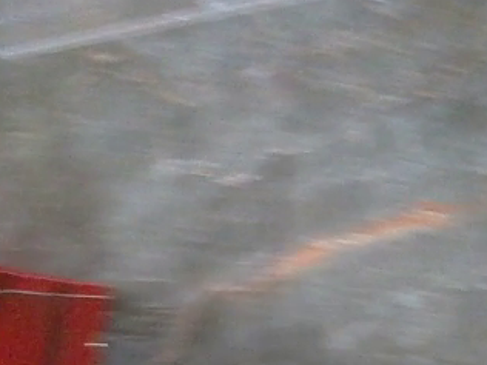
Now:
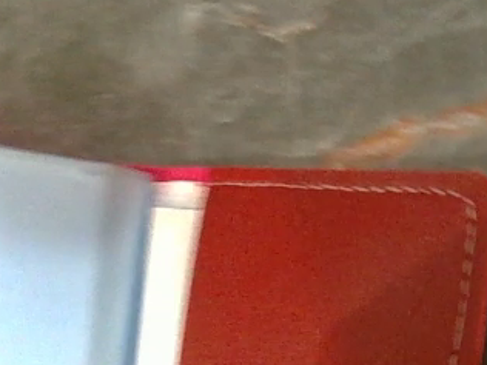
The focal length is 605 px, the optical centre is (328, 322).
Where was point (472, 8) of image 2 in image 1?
[356, 168]
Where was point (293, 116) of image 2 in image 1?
[242, 238]
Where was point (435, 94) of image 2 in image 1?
[336, 223]
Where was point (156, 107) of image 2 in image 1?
[140, 232]
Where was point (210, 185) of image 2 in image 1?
moved
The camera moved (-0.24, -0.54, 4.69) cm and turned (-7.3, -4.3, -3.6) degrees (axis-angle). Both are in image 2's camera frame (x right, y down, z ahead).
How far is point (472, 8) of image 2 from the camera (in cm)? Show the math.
Match in image 1: (356, 168)
Lens distortion: small
Without the rotation = (356, 168) rotated by (7.3, 4.3, 3.6) degrees = (417, 85)
Shift in y = 85 - 8 = 77 px
Pixels from centre = 85 - 322 = -237 px
Depth = (focal length × move down - pixels from centre × move ahead) / shift = (605 × (-0.54) - (-237) × 4.69) / 77 = (-326.7 - (-1111.53)) / 77 = 784.83 / 77 = 10.2 cm
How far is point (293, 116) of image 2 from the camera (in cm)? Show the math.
Match in image 1: (242, 238)
Lens distortion: small
Without the rotation = (242, 238) rotated by (7.3, 4.3, 3.6) degrees = (294, 155)
Shift in y = 155 - 116 = 39 px
Pixels from centre = 155 - 322 = -167 px
Depth = (focal length × move down - pixels from centre × move ahead) / shift = (605 × (-0.54) - (-167) × 4.69) / 39 = (-326.7 - (-783.23)) / 39 = 456.53 / 39 = 11.7 cm
